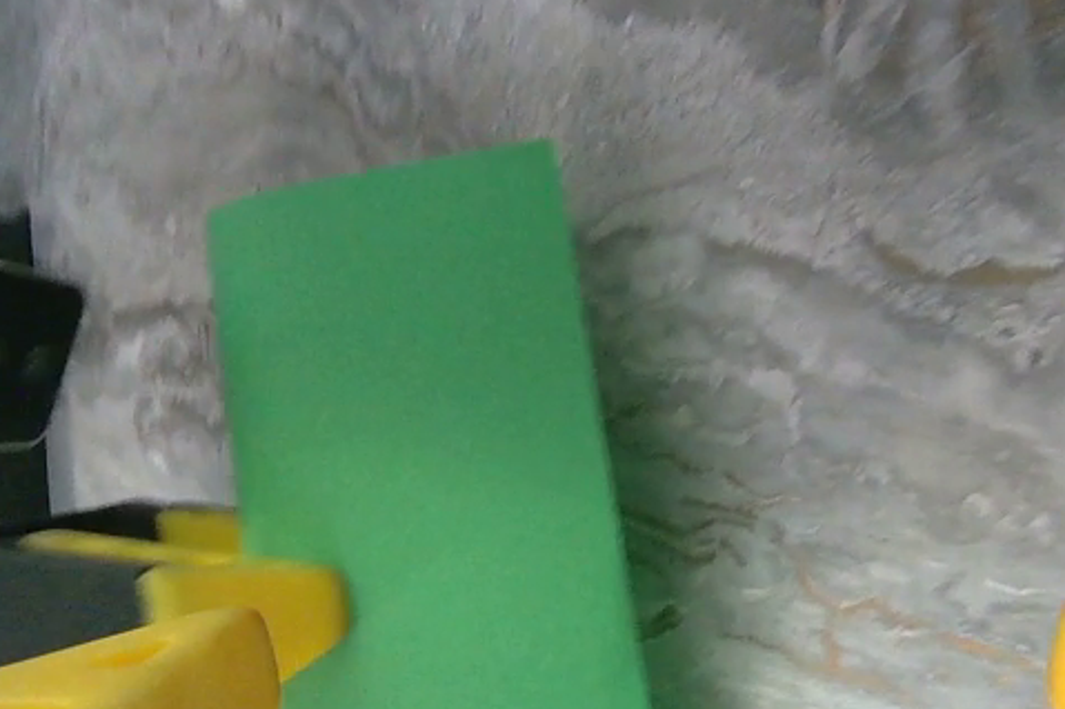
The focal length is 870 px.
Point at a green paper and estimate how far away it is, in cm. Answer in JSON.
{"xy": [421, 450], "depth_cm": 18.9}
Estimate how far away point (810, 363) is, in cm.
19.2
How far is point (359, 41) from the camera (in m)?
0.31
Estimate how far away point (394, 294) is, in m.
0.19
